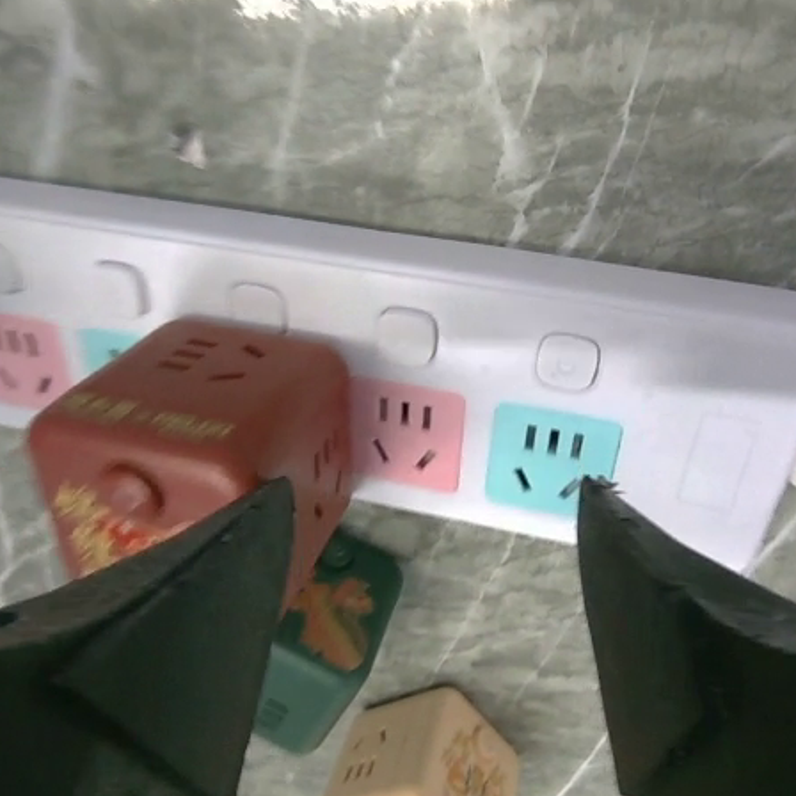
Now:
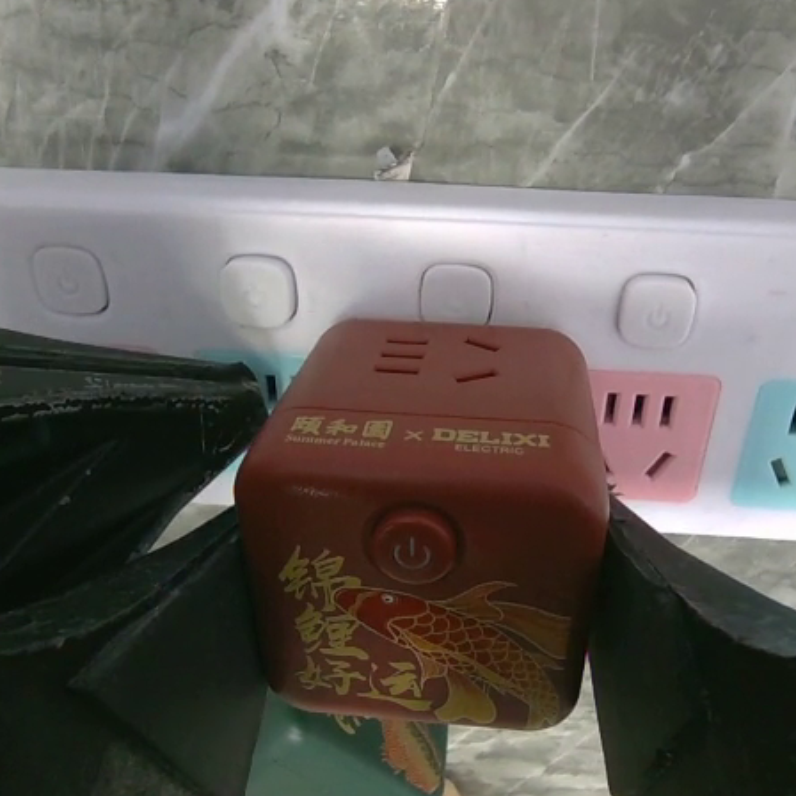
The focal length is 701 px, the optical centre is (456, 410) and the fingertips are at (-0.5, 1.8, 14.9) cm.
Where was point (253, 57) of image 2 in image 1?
[69, 93]
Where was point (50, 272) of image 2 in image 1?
out of view
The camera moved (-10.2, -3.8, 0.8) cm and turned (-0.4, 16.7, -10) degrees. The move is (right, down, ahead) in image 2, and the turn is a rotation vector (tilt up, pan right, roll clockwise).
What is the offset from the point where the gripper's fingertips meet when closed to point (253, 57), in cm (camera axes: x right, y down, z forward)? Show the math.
Match in image 1: (69, 93)
Lens distortion: small
Without the rotation = (69, 93) rotated by (0.4, -16.7, 10) degrees = (-176, -86)
Shift in x = -176 − 253 = -429 px
Pixels from centre = -176 − 456 = -632 px
Depth = (focal length × move right − pixels from centre × move ahead) ÷ shift = (701 × (-10.2) − (-632) × 0.8) ÷ (-429) = (-7150.2 − (-505.6)) ÷ (-429) = -6644.6 ÷ (-429) = 15.5 cm
Right of the camera = (x − centre x) × depth ÷ focal length = (253 − 456) × 15.5 ÷ 701 = -4.5 cm
Down from the camera = (y − centre y) × depth ÷ focal length = (57 − 410) × 15.5 ÷ 701 = -7.8 cm
Offset = (right, down, depth) − fingertips = (-4.5, -7.8, 15.5) − (-0.5, 1.8, 14.9) = (-4.0, -9.6, 0.6) cm
Is that point where the fingertips would close? no
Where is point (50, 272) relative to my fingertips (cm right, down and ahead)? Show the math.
Match in image 1: out of view, so can't triangulate
Depth ≈ 14.9 cm
Right of the camera = (x − centre x) × depth ÷ focal length = (50 − 456) × 14.9 ÷ 701 = -8.6 cm
Down from the camera = (y − centre y) × depth ÷ focal length = (272 − 410) × 14.9 ÷ 701 = -2.9 cm
Offset = (right, down, depth) − fingertips = (-8.6, -2.9, 14.9) − (-0.5, 1.8, 14.9) = (-8.1, -4.7, 0.0) cm
Is that point where the fingertips would close? no
